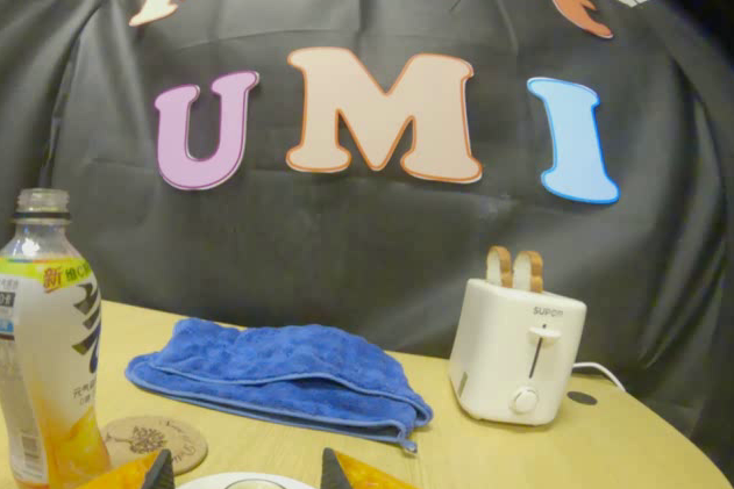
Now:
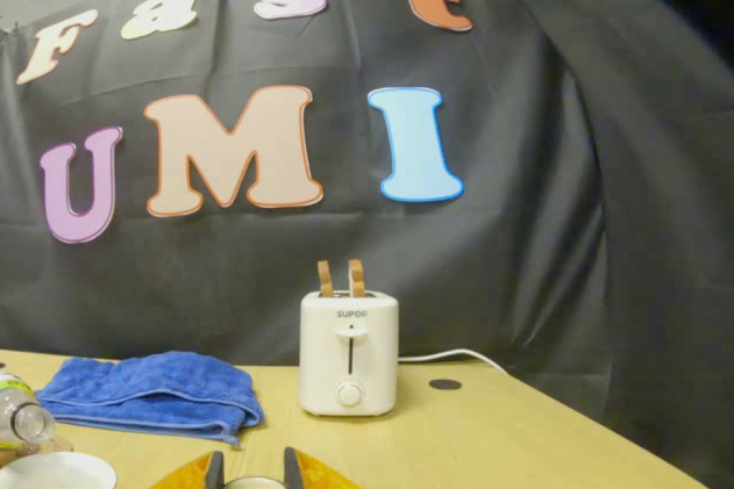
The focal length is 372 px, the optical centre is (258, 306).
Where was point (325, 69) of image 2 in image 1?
[481, 47]
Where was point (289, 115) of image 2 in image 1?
[449, 86]
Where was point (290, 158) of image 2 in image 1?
[449, 130]
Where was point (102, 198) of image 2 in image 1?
[229, 144]
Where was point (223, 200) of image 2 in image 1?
[374, 163]
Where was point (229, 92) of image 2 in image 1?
[381, 53]
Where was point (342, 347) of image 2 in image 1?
[530, 348]
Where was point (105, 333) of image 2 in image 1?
[215, 292]
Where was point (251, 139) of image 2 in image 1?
[409, 104]
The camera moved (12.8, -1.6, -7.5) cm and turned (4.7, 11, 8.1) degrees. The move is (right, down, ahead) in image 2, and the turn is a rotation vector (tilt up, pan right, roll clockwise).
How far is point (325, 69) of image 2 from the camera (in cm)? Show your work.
Same point in image 1: (481, 47)
Lens distortion: too large to triangulate
Depth by eye ≈ 69.6 cm
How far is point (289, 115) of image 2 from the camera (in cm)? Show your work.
Same point in image 1: (449, 86)
Lens distortion: too large to triangulate
Depth by eye ≈ 72.7 cm
